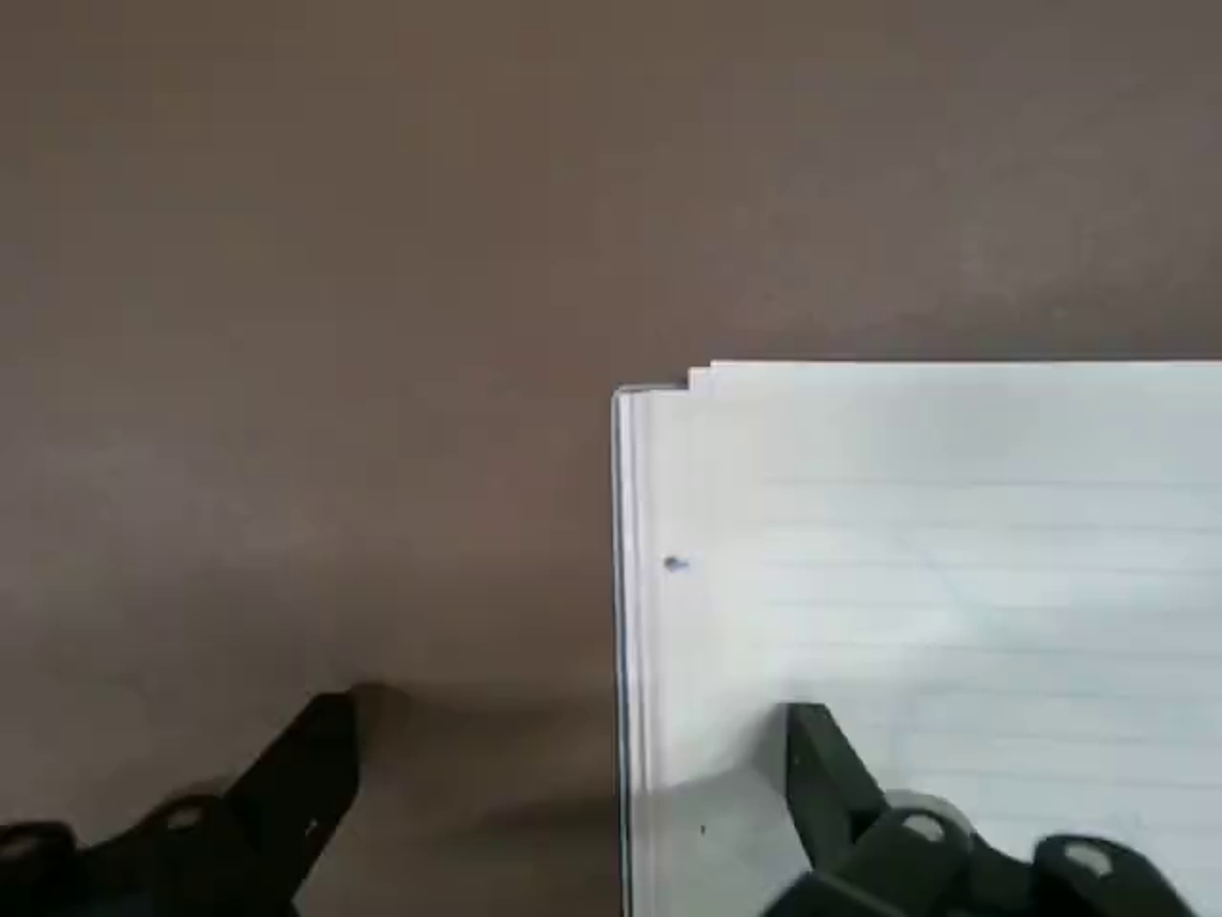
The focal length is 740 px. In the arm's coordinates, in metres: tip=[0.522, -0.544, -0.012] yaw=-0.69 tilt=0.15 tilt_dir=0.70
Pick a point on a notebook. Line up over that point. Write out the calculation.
Notebook: pixel (965, 554)
Where the gripper would land: (575, 709)
Offset right in the image: about 0.076 m
Offset up in the image: about 0.034 m
Image right, in the arm's axes = (cos(yaw), sin(yaw)) = (cos(-0.69), sin(-0.69)) = (0.771, -0.637)
Image up, in the arm's axes = (-sin(yaw), cos(yaw)) = (0.637, 0.771)
Move = offset right * image right + offset up * image up = 0.076 * (0.771, -0.637) + 0.034 * (0.637, 0.771) = (0.080, -0.022) m
Target = tip + move = (0.522, -0.544) + (0.080, -0.022) = (0.602, -0.566) m
Distance to move = sqrt(0.080^2 + (-0.022)^2) = 0.083 m
Lined up already (within 0.02 m)? 0.083 >= 0.02, so no
